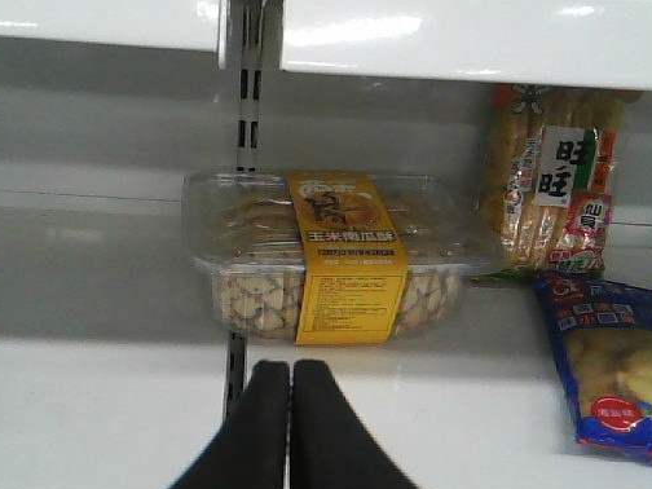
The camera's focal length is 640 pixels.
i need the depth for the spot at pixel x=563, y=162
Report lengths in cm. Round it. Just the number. 58
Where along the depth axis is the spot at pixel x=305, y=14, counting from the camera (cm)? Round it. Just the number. 20
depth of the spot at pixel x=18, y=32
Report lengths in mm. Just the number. 211
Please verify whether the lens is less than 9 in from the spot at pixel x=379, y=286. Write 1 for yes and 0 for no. 0
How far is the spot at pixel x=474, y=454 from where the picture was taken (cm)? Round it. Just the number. 43
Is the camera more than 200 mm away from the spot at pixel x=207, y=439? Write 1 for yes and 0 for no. 1
